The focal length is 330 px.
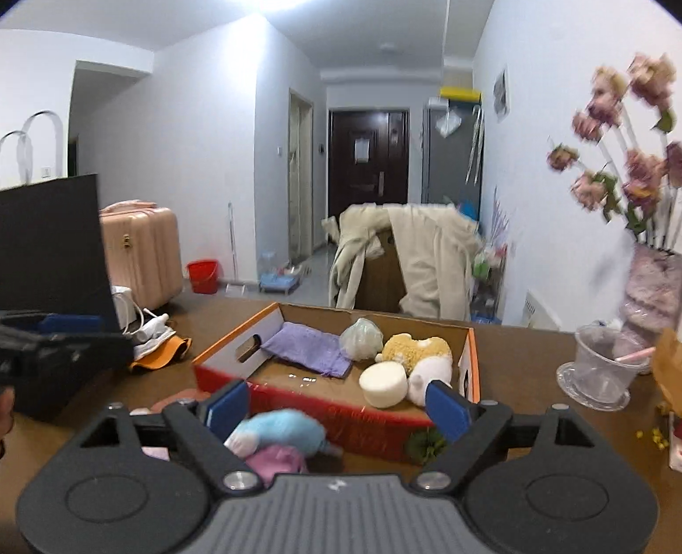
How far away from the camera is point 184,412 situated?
0.266 feet

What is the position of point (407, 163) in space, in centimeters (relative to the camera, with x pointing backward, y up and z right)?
(-445.2, 163.3, 94.3)

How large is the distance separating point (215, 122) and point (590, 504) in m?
3.262

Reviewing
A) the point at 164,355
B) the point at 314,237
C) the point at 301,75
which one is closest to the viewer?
the point at 164,355

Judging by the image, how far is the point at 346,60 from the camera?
3.667 meters

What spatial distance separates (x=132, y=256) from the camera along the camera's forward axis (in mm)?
599

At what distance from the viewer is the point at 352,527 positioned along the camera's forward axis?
4.1 centimetres

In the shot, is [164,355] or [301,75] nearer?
[164,355]

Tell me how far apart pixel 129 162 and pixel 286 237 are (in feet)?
6.834

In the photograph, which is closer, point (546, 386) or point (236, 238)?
point (546, 386)

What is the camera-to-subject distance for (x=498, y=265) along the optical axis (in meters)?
1.885

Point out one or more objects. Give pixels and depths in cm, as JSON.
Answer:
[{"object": "fluffy blue plush toy", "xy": [278, 430], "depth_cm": 26.3}, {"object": "brown wooden table", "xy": [536, 355], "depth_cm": 51.4}, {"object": "orange-edged cardboard box", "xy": [333, 419], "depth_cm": 31.3}]

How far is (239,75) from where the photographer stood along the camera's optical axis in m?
2.499

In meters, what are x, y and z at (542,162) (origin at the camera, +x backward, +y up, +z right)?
(-1.236, 0.547, 0.915)

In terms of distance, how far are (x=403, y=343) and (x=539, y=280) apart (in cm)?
112.9

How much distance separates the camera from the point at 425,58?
10.899ft

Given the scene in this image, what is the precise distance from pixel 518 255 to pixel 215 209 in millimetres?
2564

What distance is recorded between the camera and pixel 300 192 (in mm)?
4138
